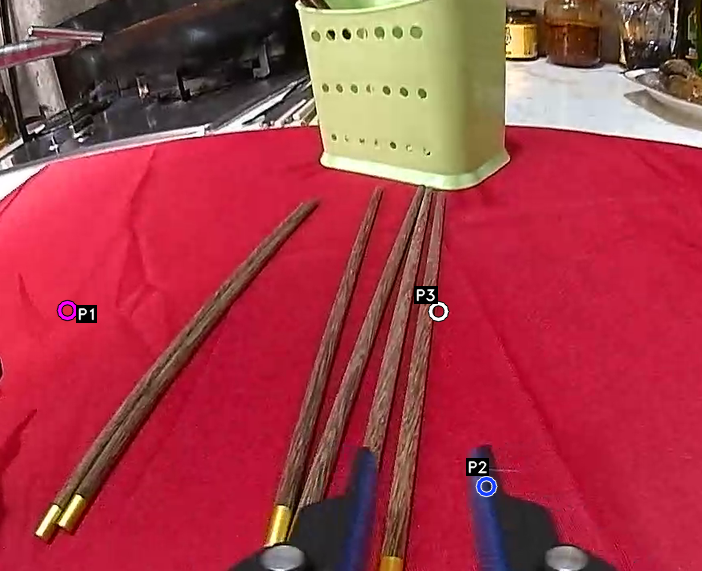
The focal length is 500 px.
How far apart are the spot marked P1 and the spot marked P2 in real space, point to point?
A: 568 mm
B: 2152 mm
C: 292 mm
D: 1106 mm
C
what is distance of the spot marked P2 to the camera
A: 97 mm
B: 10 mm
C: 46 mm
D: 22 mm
A
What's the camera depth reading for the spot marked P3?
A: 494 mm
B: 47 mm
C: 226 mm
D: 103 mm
C
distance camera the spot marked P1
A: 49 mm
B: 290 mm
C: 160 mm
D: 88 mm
B
